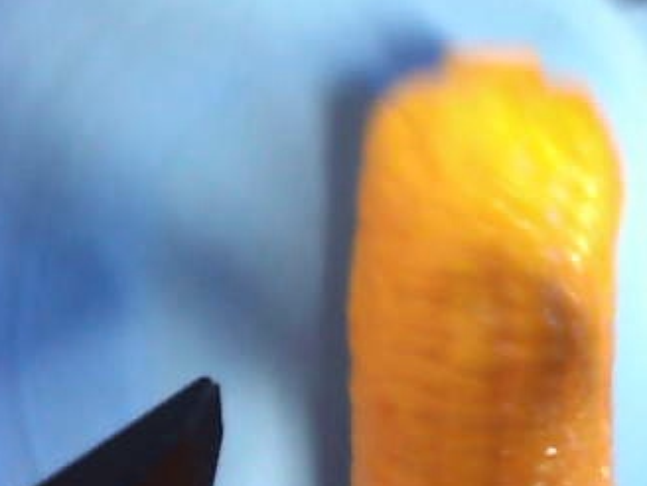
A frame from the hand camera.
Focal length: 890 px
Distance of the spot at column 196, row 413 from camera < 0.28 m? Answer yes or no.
yes

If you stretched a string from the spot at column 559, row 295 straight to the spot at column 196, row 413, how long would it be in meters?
0.086

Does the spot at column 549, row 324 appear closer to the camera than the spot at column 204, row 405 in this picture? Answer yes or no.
no

